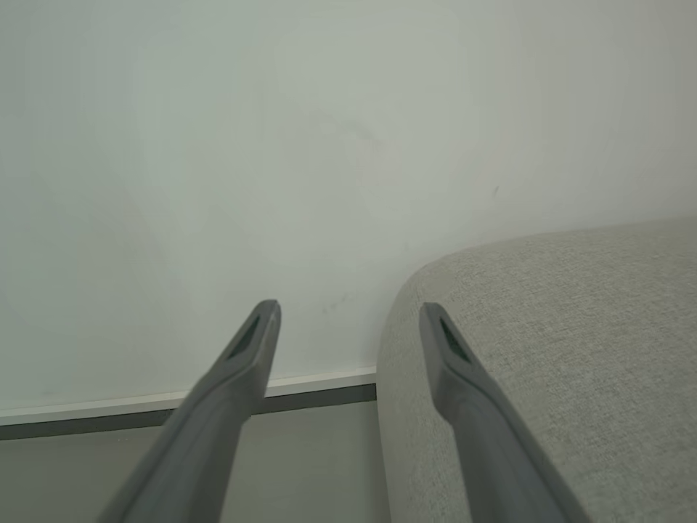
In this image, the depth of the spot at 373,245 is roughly 47.0 cm.
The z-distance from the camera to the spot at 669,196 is 45.6 cm.
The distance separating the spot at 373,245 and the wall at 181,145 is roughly 25.2 cm.
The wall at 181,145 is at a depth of 40.3 cm.
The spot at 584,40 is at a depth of 37.3 cm.
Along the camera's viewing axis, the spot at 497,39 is 37.1 cm out.
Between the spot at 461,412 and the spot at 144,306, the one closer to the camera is the spot at 461,412.
